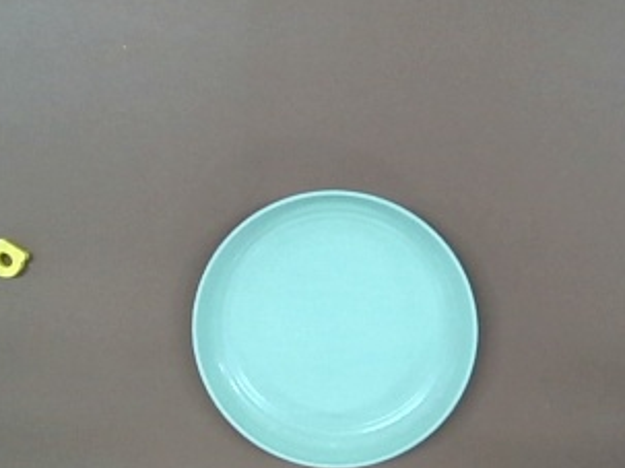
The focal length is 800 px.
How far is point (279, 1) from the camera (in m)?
0.542
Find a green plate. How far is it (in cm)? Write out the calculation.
Pixel: (337, 326)
Opposite edges: (234, 229), (435, 430)
Apparent size = √((435 − 234)² + (430 − 229)²) = 284 px
Actual size ≈ 20.0 cm
Depth = focal length × actual size / apparent size = 800 × 20.0 / 284 = 56.3 cm
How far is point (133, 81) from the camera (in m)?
0.554
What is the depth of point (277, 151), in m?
0.559
